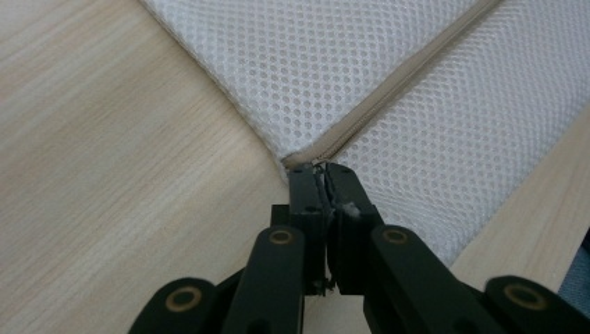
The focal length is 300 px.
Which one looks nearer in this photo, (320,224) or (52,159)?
(320,224)

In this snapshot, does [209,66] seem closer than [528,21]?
Yes

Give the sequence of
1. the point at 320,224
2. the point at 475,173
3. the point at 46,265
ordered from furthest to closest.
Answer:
1. the point at 475,173
2. the point at 46,265
3. the point at 320,224

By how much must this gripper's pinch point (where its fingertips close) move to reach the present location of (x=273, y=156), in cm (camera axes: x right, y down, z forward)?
(-2.0, -1.3, 3.3)

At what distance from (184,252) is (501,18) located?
21.9 cm

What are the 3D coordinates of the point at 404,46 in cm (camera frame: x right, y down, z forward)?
(5.7, -6.3, 15.8)

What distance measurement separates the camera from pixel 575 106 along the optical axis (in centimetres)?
17.4

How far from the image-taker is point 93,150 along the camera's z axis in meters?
0.136

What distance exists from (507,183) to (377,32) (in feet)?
0.344

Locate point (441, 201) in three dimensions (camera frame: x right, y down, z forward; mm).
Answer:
(74, 17, 152)

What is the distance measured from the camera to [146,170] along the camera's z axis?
5.42 inches

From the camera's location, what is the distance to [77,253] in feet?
0.415

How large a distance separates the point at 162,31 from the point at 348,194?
131mm

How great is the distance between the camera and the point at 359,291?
80mm

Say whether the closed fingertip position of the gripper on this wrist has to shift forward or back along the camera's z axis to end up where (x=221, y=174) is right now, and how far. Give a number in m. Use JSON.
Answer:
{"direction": "forward", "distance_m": 0.029}

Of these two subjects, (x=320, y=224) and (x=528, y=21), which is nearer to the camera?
(x=320, y=224)

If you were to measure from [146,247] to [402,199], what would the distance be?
11.8 cm

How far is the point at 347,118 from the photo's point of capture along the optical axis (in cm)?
14.8

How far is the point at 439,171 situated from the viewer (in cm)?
15.4

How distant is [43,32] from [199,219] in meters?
0.116

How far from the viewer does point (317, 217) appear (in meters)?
0.078

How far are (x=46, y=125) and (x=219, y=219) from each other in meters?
0.088

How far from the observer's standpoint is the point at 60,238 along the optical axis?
0.127 metres

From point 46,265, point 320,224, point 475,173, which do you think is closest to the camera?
point 320,224

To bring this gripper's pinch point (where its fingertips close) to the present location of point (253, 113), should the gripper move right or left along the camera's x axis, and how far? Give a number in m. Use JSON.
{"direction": "left", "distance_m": 0.029}

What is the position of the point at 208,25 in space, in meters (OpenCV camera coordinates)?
(-0.044, -0.071, 0.150)

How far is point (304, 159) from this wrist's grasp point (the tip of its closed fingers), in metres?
0.026
